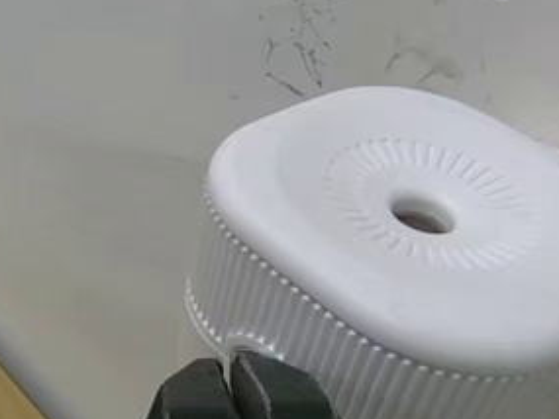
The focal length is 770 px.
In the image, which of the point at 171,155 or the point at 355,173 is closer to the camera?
the point at 355,173

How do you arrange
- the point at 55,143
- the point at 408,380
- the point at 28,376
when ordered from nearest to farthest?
1. the point at 408,380
2. the point at 55,143
3. the point at 28,376

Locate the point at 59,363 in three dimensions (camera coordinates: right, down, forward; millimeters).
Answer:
(-112, 78, 376)

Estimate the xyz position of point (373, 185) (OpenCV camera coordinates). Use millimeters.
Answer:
(13, -3, 115)

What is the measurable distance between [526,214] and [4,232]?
0.318 m

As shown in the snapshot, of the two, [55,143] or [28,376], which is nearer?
[55,143]

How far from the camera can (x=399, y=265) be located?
100 mm

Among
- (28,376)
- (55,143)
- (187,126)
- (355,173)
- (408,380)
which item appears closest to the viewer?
(408,380)

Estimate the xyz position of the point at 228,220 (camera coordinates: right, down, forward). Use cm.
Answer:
(-0.7, 0.2, 10.4)

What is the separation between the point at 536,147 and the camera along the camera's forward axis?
0.135 meters

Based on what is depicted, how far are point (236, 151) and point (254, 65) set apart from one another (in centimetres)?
12.2

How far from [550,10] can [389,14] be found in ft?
0.104

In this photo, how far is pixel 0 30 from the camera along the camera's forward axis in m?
0.324

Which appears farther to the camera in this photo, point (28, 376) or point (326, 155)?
point (28, 376)

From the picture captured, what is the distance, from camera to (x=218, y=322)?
0.110m

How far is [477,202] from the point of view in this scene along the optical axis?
11.8 centimetres

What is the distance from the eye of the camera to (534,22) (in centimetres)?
14.2

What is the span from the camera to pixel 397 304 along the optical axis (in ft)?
0.306

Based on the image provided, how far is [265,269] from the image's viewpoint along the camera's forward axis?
0.329 ft

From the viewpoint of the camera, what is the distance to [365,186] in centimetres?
11.4

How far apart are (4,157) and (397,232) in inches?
11.46

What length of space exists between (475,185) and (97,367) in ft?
0.880
